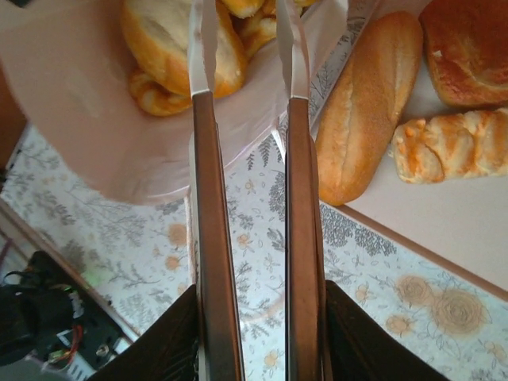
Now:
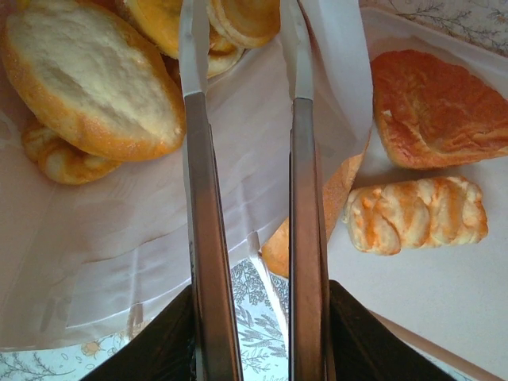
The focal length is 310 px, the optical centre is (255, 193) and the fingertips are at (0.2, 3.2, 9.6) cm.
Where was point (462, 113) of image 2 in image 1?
out of view
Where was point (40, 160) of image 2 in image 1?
[138, 97]
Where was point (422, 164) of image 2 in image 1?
[472, 100]
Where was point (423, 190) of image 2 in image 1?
[469, 120]
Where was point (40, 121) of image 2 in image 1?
[140, 66]
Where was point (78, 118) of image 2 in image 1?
[166, 58]
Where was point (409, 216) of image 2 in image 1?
[452, 143]
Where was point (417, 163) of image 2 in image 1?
[466, 98]
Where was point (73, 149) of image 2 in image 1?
[161, 89]
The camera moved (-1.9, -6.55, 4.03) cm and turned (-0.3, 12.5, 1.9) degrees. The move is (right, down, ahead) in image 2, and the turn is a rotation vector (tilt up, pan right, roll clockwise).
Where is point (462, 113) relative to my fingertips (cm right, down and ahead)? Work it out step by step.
Same point in image 1: out of view, so can't triangulate
Estimated depth: about 24.7 cm
Right of the camera: about 16.7 cm
Down from the camera: about -6.5 cm
From the fingertips = (right, down, depth) - fingertips = (16.7, -6.5, 24.7) - (0.2, 3.2, 9.6) = (16.5, -9.7, 15.1) cm
Would the fingertips close on that exact spot? no
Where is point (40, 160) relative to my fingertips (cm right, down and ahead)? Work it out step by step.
Same point in image 1: (138, 97)
Lens distortion: small
Corrected for the turn = (138, 97) rotated by (0.3, -12.5, -1.9) degrees = (48, 89)
Shift in y = 89 - 160 = -71 px
Pixels from centre = 89 - 193 = -104 px
Depth = (focal length * move down - pixels from centre * move ahead) / shift = (310 * (-6.55) - (-104) * 4.03) / (-71) = (-2030.5 - (-419.12)) / (-71) = -1611.38 / (-71) = 22.7 cm
Right of the camera: about -16.0 cm
Down from the camera: about -2.4 cm
From the fingertips = (right, down, depth) - fingertips = (-16.0, -2.4, 22.7) - (0.2, 3.2, 9.6) = (-16.2, -5.6, 13.1) cm
Would the fingertips close on that exact spot? no
